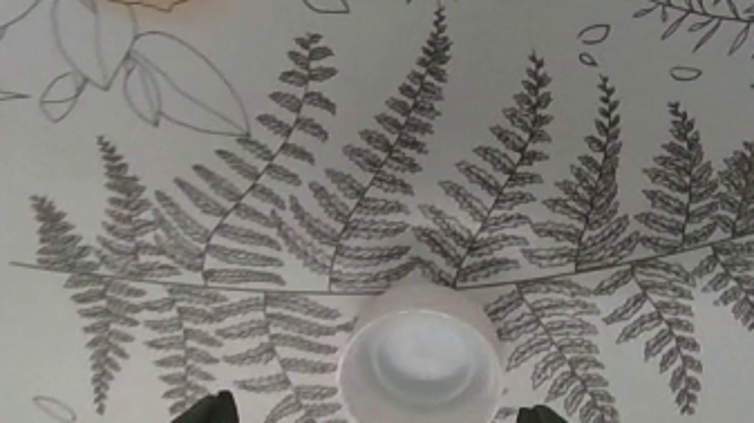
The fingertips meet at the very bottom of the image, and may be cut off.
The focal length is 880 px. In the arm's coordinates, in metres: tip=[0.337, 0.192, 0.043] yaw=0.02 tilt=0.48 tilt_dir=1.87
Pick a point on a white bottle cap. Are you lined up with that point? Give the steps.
White bottle cap: at (421, 377)
Going straight down, the gripper lands at: (391, 362)
Error right in the image ≈ 0.006 m
Error up in the image ≈ -0.002 m
Image right, in the arm's axes = (cos(yaw), sin(yaw)) = (cos(0.02), sin(0.02)) = (1.000, 0.020)
Image up, in the arm's axes = (-sin(yaw), cos(yaw)) = (-0.020, 1.000)
Move = error right × image right + error up × image up = 0.006 × (1.000, 0.020) + (-0.002) × (-0.020, 1.000) = (0.006, -0.002) m
New position = tip + move = (0.337, 0.192) + (0.006, -0.002) = (0.343, 0.190) m
Distance to move = √(0.006² + (-0.002)²) = 0.006 m
Lined up (within 0.02 m)? 0.006 < 0.02, so yes
